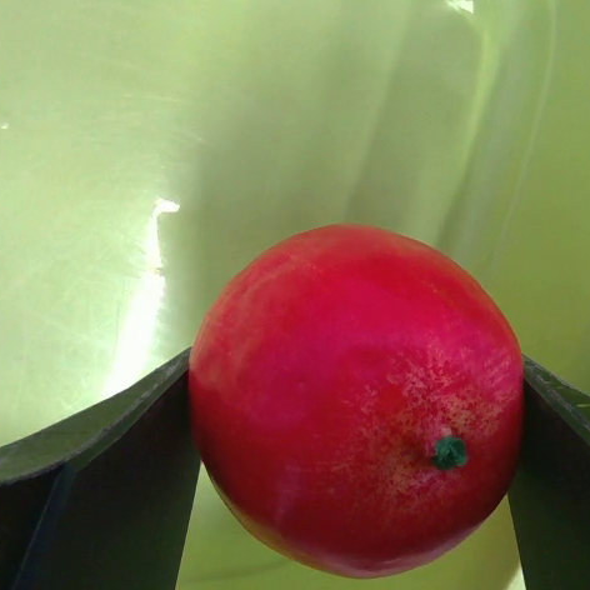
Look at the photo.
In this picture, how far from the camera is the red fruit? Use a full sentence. From where the picture was taken, the red fruit is about 9.7 cm away.
